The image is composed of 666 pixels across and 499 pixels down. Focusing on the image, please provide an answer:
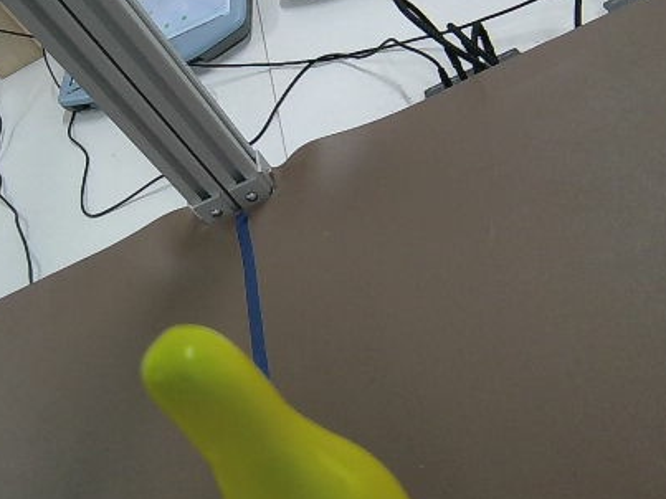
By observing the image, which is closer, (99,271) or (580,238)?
(580,238)

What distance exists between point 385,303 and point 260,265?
11.2 centimetres

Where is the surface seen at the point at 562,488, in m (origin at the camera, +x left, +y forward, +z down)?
(-0.114, 0.403, 0.119)

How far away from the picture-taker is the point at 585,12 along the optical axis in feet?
2.33

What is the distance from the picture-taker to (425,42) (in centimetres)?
79.0

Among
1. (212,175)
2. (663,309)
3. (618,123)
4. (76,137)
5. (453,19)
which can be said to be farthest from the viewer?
(76,137)

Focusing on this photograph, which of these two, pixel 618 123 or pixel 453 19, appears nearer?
pixel 618 123

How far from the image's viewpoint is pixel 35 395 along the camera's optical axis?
59.7 cm

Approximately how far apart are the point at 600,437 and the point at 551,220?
0.14 meters

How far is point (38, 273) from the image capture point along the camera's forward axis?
865 mm

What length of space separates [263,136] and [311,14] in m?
0.19

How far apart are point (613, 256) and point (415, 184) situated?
14.7 centimetres

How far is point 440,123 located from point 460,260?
0.12m

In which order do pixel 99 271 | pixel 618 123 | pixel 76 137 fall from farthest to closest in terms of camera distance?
1. pixel 76 137
2. pixel 99 271
3. pixel 618 123

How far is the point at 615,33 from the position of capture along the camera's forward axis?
548mm

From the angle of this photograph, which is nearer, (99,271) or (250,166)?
(250,166)

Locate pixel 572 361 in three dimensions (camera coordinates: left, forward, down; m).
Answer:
(-0.130, 0.436, 0.060)

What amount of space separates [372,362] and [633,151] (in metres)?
0.21

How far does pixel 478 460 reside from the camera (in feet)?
1.40

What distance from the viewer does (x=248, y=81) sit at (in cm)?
88.9

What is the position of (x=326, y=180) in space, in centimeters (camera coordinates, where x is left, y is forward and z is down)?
(0.5, 59.0, -5.3)

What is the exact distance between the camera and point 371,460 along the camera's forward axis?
0.14 meters

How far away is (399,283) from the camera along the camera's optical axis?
51.1 cm
